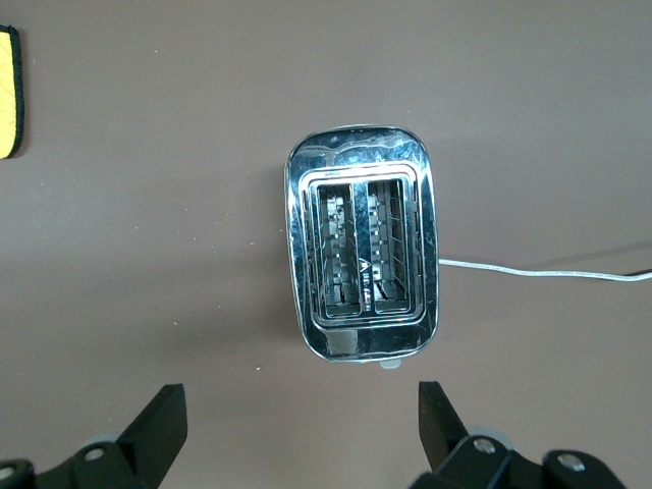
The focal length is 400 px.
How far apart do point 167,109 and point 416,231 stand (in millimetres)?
405

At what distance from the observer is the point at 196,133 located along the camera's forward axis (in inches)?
22.64

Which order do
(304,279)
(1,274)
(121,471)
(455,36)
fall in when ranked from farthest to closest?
(1,274)
(455,36)
(304,279)
(121,471)

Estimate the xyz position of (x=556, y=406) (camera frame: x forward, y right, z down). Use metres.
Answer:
(0.618, 0.361, 0.255)

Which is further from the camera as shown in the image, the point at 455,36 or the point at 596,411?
the point at 596,411

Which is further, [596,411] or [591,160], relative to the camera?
[596,411]

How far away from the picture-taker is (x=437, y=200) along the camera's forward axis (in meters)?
0.583

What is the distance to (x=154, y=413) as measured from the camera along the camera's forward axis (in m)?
0.127

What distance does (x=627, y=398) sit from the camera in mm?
615

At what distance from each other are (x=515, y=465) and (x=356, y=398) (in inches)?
21.63

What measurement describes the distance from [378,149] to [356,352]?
0.704 feet

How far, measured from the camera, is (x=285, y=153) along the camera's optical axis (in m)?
0.577

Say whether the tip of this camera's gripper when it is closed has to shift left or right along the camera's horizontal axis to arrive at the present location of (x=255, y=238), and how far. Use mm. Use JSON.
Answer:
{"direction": "left", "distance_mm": 99}

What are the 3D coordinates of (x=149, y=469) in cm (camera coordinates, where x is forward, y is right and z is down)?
(12.1, -5.6, 6.9)

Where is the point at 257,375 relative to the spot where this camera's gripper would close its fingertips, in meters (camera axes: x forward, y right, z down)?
(0.452, -0.101, 0.143)

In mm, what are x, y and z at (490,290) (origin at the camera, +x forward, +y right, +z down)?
(597, 246, 68)

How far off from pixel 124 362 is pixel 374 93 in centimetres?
55.8

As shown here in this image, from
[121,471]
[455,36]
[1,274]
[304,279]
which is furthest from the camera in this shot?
[1,274]

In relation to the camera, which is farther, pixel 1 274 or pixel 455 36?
pixel 1 274

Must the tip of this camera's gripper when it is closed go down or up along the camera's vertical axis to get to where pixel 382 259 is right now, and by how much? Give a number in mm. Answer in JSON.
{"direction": "up", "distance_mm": 42}

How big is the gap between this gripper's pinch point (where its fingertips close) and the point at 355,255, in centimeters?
26.5

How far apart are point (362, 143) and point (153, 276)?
0.389 metres

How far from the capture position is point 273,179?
1.908 feet

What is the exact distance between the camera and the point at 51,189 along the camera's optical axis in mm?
584

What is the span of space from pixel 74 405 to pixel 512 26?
0.877 m

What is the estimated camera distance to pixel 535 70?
22.07 inches

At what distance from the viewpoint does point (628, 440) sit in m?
0.623
